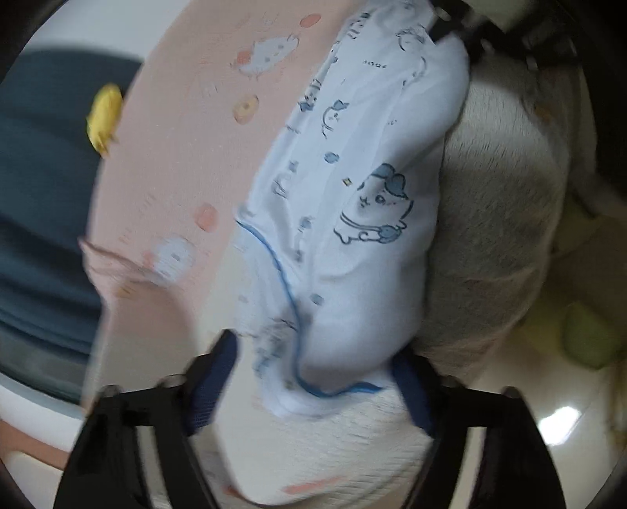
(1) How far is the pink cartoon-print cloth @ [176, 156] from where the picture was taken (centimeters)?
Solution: 51.3 centimeters
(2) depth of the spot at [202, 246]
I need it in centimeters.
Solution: 59.5 centimeters
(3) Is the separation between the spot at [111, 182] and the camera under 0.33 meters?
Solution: no
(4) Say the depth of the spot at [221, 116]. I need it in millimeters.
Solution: 479 millimeters
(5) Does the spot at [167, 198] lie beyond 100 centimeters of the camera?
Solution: no
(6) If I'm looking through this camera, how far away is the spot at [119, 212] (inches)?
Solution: 21.7 inches
